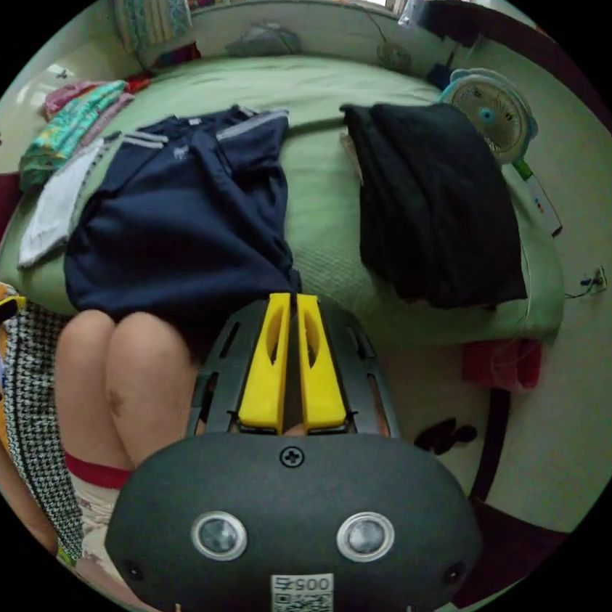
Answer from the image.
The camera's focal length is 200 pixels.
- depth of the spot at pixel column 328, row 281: 0.253 meters
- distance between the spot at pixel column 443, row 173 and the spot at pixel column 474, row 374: 0.874 meters
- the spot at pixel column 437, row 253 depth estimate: 0.151 meters
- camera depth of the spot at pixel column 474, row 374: 0.660 meters
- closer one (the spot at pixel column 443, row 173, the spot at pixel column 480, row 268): the spot at pixel column 480, row 268
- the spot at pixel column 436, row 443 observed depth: 0.633 meters
